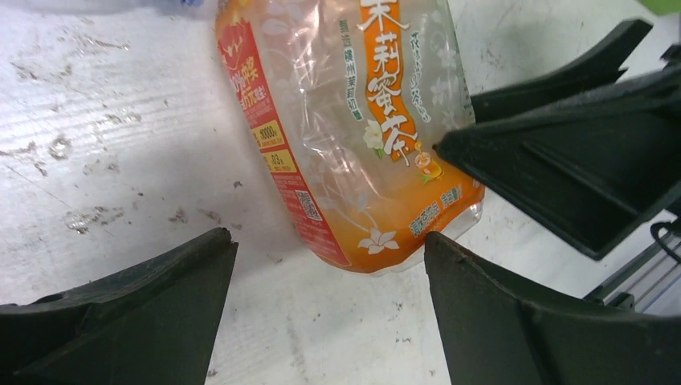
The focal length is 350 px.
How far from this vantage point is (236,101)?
0.587 feet

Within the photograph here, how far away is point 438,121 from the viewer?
0.535 feet

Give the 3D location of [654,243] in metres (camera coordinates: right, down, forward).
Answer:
(0.417, 0.062, 0.454)

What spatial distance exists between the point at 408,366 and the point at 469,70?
0.226 metres

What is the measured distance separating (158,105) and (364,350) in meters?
0.196

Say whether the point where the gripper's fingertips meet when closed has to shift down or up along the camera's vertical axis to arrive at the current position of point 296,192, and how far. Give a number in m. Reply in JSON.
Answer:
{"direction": "up", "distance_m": 0.019}

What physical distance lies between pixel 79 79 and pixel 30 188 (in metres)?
0.049

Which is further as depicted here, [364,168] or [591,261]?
[591,261]

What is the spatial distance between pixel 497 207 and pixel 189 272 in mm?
258

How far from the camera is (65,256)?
0.150 meters

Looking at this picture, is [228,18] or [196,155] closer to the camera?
[228,18]

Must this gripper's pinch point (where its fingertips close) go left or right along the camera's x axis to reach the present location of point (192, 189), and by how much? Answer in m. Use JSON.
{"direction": "left", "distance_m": 0.068}

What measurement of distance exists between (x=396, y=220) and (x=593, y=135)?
0.085 metres

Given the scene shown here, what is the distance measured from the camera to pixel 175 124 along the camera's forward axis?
0.545 feet

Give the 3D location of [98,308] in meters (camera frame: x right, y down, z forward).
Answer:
(-0.047, 0.022, 0.067)

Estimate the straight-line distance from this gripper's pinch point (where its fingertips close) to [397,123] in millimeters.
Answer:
57

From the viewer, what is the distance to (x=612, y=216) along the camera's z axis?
5.47 inches

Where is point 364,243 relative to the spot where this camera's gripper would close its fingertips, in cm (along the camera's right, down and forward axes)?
(1.6, 0.3, -0.2)

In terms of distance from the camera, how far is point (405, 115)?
151mm

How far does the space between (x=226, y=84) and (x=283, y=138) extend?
0.210 ft

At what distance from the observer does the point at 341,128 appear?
138mm

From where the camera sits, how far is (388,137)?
0.147 meters

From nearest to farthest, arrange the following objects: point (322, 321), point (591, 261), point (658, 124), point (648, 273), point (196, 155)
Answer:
point (658, 124), point (196, 155), point (322, 321), point (591, 261), point (648, 273)

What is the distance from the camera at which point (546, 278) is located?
34.0 centimetres

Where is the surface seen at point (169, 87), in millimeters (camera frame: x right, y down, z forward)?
(-80, -52, 163)

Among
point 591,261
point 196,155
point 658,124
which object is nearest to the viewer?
point 658,124

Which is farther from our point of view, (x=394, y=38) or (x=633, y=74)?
(x=633, y=74)
